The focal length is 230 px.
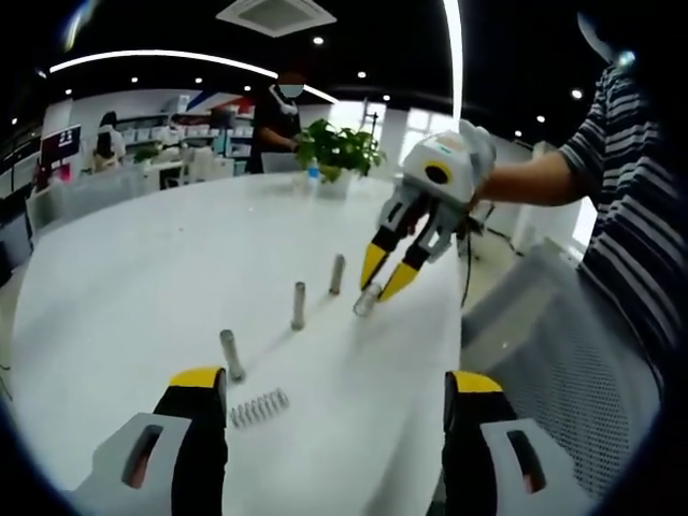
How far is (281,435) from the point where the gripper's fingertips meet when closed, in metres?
0.093

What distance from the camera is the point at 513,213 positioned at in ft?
12.343

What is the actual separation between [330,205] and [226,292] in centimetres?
57.5

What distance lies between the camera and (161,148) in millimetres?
2286

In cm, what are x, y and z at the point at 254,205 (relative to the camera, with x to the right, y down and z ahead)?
(-27.0, -19.1, 66.5)

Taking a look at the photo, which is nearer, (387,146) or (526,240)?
(526,240)

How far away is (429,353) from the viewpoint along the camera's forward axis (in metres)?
0.244

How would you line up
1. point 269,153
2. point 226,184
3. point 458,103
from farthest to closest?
1. point 458,103
2. point 269,153
3. point 226,184

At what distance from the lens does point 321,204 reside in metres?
0.780

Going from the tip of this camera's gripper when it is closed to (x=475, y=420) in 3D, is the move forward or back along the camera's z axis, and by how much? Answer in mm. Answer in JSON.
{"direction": "back", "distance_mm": 62}

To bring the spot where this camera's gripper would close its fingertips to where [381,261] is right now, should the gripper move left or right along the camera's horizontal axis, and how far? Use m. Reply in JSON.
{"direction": "right", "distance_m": 0.038}

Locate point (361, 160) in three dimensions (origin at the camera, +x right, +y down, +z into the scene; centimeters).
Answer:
(8.7, -42.8, 85.1)

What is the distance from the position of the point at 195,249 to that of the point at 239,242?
92 mm

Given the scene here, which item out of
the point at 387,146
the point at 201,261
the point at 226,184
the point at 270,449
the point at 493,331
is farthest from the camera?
the point at 387,146

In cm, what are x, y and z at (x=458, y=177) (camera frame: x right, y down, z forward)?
(10.5, -7.9, 17.3)

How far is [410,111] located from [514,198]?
5.109 metres

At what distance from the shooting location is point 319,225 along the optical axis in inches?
22.86

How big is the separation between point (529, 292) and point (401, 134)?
511.5cm

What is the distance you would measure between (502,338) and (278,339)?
295 millimetres

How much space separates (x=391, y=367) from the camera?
221 mm

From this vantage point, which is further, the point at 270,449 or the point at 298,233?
the point at 298,233

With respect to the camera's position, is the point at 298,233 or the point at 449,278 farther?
the point at 298,233

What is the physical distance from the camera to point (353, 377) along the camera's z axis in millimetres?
203

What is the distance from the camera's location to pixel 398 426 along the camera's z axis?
15.9 cm

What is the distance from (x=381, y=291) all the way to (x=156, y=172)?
9.547 feet

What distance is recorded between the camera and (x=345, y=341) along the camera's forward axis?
0.247 meters

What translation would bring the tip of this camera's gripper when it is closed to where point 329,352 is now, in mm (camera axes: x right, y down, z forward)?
(-15, 32, 114)
